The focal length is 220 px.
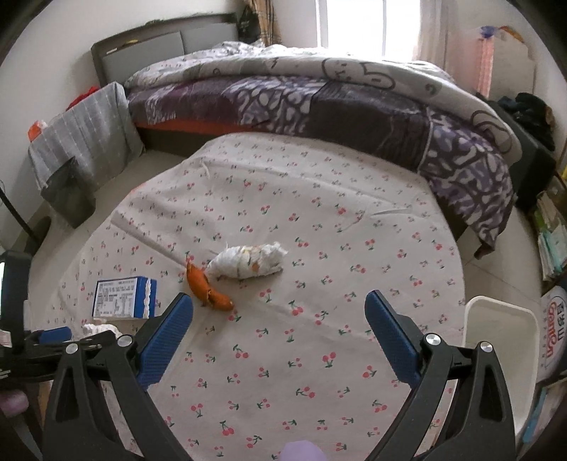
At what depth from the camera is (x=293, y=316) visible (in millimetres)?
218

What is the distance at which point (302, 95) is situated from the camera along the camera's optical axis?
0.44 meters

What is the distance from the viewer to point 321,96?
1.372ft

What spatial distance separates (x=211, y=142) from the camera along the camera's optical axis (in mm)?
485

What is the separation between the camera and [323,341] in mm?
199

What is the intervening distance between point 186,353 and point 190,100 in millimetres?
756

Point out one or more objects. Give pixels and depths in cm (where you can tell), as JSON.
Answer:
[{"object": "carton", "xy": [121, 297], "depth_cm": 21.9}, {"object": "orange peel", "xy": [206, 283], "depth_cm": 23.3}, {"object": "white trash bin", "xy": [517, 354]}, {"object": "purple quilt", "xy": [336, 103], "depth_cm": 40.3}, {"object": "white wad", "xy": [247, 262], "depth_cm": 23.1}]

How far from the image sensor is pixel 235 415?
15.5 centimetres

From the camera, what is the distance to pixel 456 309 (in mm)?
189

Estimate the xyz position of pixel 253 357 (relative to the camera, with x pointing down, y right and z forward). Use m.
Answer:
(0.123, -0.026, 0.194)

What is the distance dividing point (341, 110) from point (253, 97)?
0.25 m

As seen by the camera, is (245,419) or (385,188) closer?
(245,419)

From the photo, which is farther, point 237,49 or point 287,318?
point 237,49

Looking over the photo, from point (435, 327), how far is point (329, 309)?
0.13m

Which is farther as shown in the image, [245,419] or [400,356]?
[245,419]

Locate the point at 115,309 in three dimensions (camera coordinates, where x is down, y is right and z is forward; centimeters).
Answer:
(9.4, -20.8, 20.9)

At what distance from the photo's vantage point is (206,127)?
0.65 meters

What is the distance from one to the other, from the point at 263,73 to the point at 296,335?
0.74 meters
